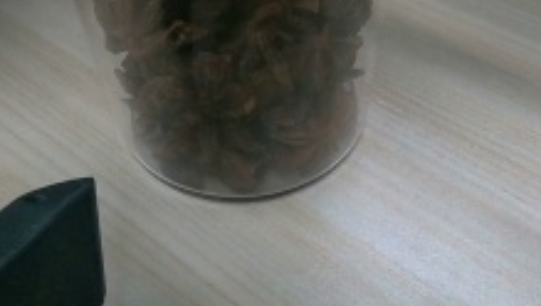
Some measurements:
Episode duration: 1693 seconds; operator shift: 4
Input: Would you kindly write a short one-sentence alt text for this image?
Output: A clear container of dried brown plant material stands on a light wood-grain surface, with a dark gripper finger at the lower left.
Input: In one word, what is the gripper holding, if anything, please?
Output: Nothing
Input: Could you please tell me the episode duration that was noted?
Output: 1693 seconds
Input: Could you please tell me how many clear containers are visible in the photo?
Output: Just one
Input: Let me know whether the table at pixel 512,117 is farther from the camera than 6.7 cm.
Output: yes
